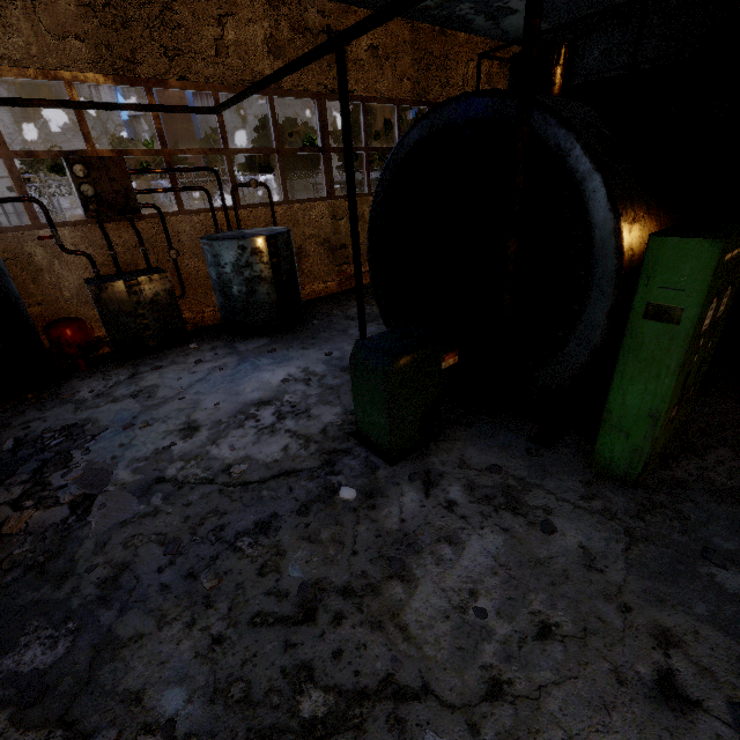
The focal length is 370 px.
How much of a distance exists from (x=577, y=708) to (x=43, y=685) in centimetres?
357

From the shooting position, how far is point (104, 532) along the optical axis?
376cm

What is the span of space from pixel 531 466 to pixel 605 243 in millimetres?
2408

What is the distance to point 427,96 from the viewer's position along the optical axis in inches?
448

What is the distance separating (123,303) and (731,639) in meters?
9.35

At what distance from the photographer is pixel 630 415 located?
357 cm

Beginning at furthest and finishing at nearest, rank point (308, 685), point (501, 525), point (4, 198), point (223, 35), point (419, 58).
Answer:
point (419, 58)
point (223, 35)
point (4, 198)
point (501, 525)
point (308, 685)

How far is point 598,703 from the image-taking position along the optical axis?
2307 mm

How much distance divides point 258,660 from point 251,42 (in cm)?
1092

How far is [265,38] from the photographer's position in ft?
27.1

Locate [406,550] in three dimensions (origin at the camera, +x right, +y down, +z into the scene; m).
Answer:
(0.33, 1.64, 3.34)

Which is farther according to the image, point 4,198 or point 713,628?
point 4,198

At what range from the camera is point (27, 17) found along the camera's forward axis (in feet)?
20.0

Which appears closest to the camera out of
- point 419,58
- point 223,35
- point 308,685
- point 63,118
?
point 308,685

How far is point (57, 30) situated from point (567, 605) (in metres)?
10.8

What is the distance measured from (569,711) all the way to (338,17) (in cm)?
1286

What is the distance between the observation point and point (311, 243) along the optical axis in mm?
10531

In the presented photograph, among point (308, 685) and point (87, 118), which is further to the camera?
point (87, 118)

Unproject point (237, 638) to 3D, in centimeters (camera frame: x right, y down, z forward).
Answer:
(-100, 202, 278)

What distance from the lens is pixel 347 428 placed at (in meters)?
5.08

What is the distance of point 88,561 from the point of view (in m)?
3.47

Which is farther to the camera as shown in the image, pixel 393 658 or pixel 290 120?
pixel 290 120

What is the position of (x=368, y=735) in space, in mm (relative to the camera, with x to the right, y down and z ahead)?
(-11, 2220, 2244)
